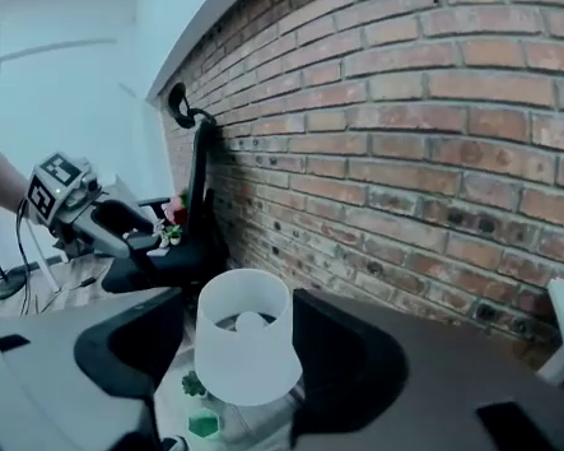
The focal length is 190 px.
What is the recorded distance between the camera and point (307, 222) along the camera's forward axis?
613 mm

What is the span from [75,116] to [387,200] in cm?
226.1

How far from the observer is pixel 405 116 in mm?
326

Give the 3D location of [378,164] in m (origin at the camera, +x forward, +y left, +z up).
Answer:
(0.405, -0.217, 0.125)

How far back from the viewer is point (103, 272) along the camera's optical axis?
124.9 cm

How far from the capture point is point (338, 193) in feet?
1.646

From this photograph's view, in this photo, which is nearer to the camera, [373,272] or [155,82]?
[373,272]

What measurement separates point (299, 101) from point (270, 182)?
29.2cm

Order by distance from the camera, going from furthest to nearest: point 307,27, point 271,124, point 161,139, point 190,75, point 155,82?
point 161,139 → point 155,82 → point 190,75 → point 271,124 → point 307,27

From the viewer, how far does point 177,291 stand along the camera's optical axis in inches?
3.52

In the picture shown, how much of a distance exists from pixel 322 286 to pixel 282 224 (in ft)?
0.826

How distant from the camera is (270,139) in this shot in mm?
594

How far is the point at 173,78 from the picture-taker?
0.956 metres

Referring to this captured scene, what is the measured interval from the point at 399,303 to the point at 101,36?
109.93 inches

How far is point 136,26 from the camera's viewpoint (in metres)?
0.855

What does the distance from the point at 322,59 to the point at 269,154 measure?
1.098 ft

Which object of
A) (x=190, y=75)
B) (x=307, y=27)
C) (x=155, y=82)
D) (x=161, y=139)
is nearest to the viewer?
(x=307, y=27)

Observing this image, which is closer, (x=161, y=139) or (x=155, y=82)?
(x=155, y=82)

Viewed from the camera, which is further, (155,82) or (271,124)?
(155,82)

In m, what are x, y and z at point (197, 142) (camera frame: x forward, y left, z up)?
(0.555, 0.272, 0.274)

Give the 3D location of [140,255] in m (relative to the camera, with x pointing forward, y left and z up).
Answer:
(0.554, 0.474, -0.119)

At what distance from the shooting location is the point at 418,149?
0.337 m

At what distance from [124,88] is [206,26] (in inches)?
55.68
